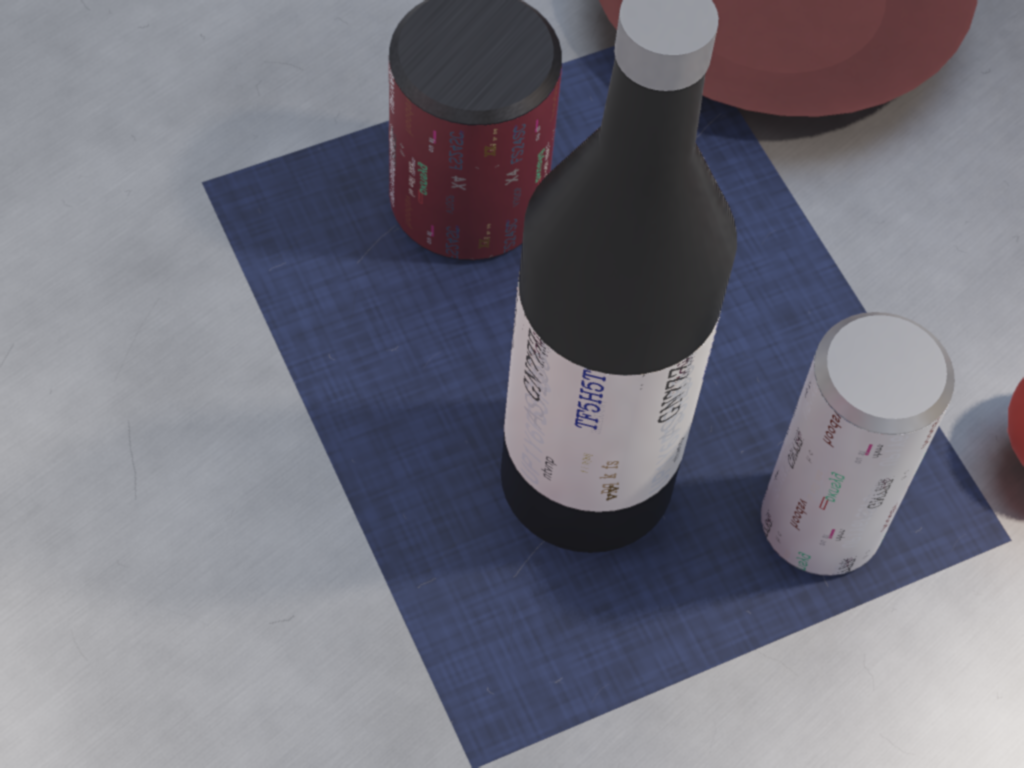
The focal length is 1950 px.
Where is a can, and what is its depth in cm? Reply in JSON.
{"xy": [855, 441], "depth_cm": 73.0}
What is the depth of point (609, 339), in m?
0.683
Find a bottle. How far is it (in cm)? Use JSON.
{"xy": [619, 296], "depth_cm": 66.6}
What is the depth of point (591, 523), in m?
0.808
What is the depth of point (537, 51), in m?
0.828
